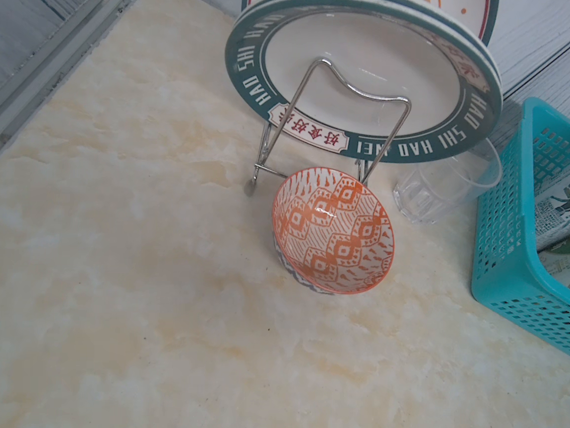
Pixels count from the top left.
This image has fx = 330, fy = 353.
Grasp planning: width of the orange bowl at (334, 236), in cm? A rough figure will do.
11 cm

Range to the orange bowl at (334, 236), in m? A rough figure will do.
0.34 m

